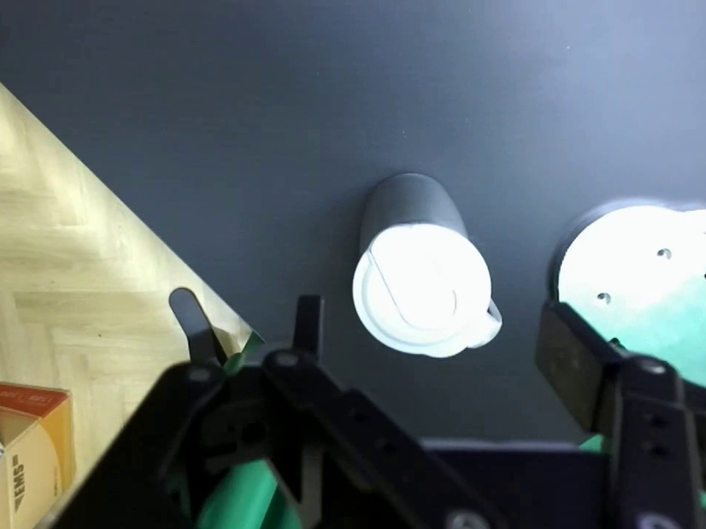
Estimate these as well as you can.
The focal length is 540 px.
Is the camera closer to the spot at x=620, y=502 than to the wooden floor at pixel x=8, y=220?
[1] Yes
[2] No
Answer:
1
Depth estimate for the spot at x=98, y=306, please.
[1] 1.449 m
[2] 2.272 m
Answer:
1
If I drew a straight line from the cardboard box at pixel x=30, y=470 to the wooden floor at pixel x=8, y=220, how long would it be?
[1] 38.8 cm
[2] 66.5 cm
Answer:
2
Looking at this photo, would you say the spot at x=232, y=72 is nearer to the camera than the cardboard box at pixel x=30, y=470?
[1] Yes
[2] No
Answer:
1
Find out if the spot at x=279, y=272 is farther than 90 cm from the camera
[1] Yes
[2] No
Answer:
2
